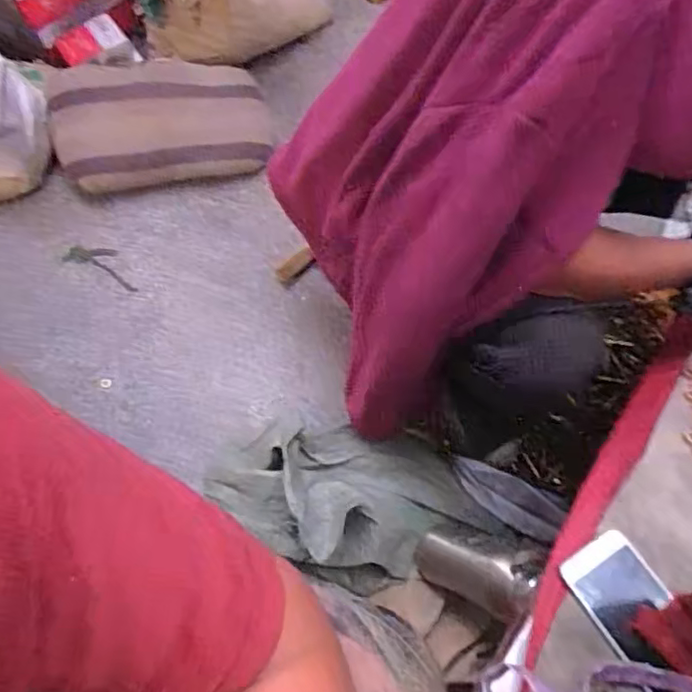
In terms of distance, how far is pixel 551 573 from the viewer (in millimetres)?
550

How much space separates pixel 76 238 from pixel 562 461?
1.00 metres

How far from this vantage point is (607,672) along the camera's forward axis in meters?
0.50

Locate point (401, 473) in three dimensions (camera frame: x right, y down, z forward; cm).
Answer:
(8.5, 19.5, 94.0)

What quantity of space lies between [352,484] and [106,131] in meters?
0.90

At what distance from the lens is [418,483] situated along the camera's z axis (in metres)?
0.94

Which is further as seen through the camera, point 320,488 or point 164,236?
point 164,236

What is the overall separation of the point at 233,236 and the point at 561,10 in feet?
2.71

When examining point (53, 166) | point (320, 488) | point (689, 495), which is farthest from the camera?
point (53, 166)

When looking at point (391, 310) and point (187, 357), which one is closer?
point (391, 310)

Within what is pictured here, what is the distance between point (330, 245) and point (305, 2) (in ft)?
2.63

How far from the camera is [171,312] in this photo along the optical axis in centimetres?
116.9

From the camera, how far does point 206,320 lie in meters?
1.16

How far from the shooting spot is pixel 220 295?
1170mm

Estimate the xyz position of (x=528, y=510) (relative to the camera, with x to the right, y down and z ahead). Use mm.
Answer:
(282, 254, 950)

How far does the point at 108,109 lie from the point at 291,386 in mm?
694

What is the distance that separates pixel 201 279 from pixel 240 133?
332mm

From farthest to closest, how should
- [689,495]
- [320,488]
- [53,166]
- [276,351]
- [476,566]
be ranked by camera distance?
[53,166], [276,351], [320,488], [476,566], [689,495]

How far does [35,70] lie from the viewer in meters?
1.25

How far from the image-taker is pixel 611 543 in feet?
1.80

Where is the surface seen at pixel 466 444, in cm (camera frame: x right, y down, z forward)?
(18.7, 15.3, 95.2)

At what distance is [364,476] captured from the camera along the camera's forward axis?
931mm

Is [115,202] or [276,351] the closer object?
[276,351]
